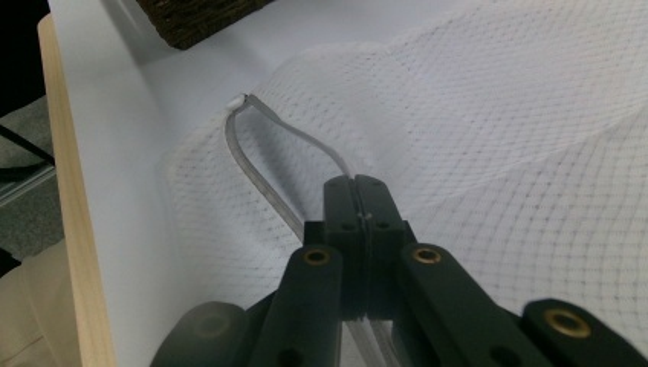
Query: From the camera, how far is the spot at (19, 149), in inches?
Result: ~52.5 in
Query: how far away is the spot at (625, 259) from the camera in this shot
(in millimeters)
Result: ~145 mm
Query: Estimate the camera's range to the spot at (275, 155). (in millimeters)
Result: ~205 mm
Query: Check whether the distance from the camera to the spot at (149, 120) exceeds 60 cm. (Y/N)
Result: N
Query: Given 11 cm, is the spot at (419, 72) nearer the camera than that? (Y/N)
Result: N
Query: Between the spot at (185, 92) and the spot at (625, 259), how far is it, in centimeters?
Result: ~28.9 cm
